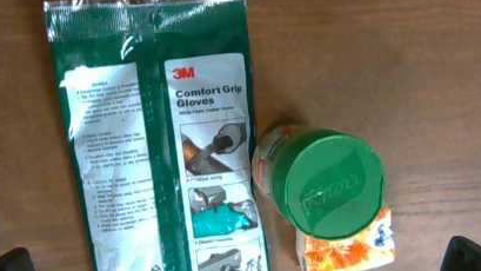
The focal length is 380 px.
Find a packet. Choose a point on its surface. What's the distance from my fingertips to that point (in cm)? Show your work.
Where the fingertips would meet: at (225, 268), depth ≈ 9.5 cm
Packet: at (152, 54), depth ≈ 27.2 cm
Ahead = object depth - fingertip depth = 27.2 - 9.5 = 17.7 cm
Right of the fingertips ≈ -5.4 cm
Down from the fingertips ≈ -8.9 cm
Distance = sqrt(ahead^2 + right^2 + down^2) = sqrt(17.7^2 + (-5.4)^2 + (-8.9)^2) = 20.5 cm
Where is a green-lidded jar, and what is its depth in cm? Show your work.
Location: (319, 174)
Edge pixels: (309, 234), (326, 129)
Size in the image = sqrt((326 - 309)^2 + (234 - 129)^2) = 106 px
Actual size ≈ 6.3 cm
Depth = focal length * actual size / size in the image = 380 * 6.3 / 106 = 22.6 cm
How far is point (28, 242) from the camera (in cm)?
28.1
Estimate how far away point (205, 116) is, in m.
0.28
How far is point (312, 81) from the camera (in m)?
0.31
